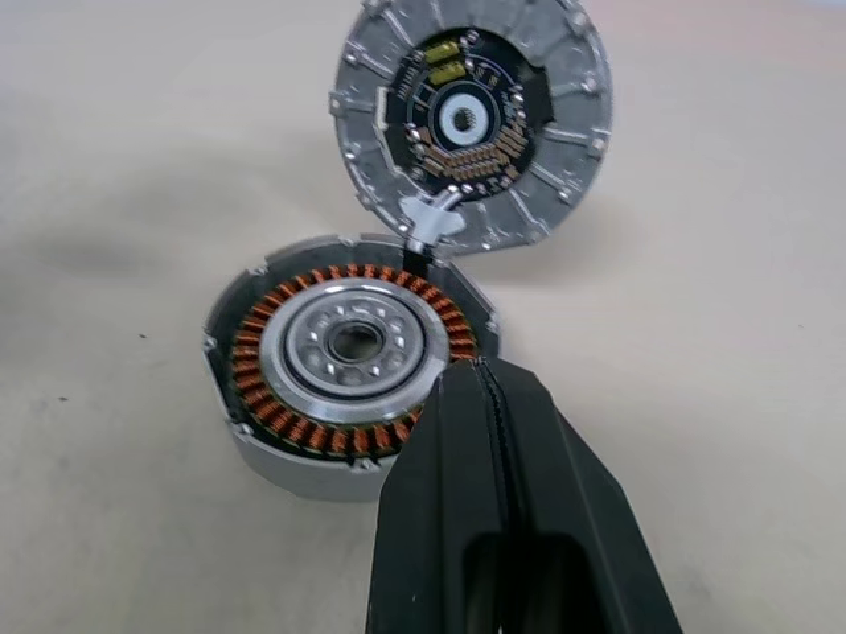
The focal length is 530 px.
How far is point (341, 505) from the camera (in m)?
0.16
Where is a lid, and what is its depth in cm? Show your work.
Pixel: (471, 105)
Edge pixels: (336, 128), (610, 128)
Apparent size = 610 - 336 = 274 px
Actual size ~ 9.1 cm
Depth = focal length * actual size / apparent size = 530 * 9.1 / 274 = 17.6 cm
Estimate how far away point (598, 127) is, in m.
0.15
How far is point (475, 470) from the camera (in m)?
0.07
